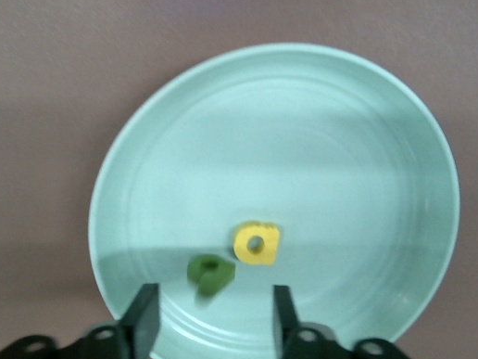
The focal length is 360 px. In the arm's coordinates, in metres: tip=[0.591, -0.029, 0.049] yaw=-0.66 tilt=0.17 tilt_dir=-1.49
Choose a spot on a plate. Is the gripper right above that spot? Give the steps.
Plate: at (332, 135)
Where the gripper would land: (212, 258)
Gap right in the picture ≈ 0.068 m
Gap up in the picture ≈ 0.069 m
Picture right, in the arm's axes = (cos(yaw), sin(yaw)) = (cos(-0.66), sin(-0.66)) = (0.790, -0.613)
Picture up, in the arm's axes = (-sin(yaw), cos(yaw)) = (0.613, 0.790)
Move = gap right * picture right + gap up * picture up = 0.068 * (0.790, -0.613) + 0.069 * (0.613, 0.790) = (0.096, 0.013) m
Target = tip + move = (0.591, -0.029) + (0.096, 0.013) = (0.687, -0.016) m
Distance to move = sqrt(0.096^2 + 0.013^2) = 0.097 m
Lined up (within 0.02 m)? 0.097 >= 0.02, so no
